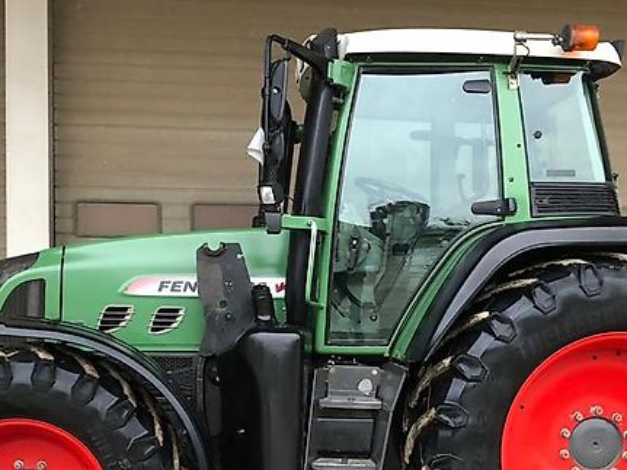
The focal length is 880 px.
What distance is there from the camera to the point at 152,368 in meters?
3.17

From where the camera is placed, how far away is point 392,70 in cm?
345

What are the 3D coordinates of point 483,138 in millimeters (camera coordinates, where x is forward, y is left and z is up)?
(3445, -657, 366)

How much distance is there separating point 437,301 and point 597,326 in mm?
566

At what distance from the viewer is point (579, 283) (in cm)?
310

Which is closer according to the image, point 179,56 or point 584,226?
point 584,226

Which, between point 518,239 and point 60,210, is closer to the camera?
point 518,239

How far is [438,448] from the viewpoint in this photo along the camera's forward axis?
298 cm

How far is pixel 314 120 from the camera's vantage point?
3.48 metres

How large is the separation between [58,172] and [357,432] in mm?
3165

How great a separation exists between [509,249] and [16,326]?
5.96 feet

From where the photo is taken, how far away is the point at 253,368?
324 cm

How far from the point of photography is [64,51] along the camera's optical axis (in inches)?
222

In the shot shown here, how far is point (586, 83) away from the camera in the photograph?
3.58 meters

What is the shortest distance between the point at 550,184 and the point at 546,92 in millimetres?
370

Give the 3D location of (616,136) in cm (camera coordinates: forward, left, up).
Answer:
(614, -208, 67)

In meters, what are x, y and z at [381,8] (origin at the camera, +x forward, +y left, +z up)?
(5.97, -0.45, 1.49)

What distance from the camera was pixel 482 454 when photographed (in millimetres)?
3000

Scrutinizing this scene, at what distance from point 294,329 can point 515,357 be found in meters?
0.83

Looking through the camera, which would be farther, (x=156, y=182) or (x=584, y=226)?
(x=156, y=182)

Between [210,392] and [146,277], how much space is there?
1.76ft
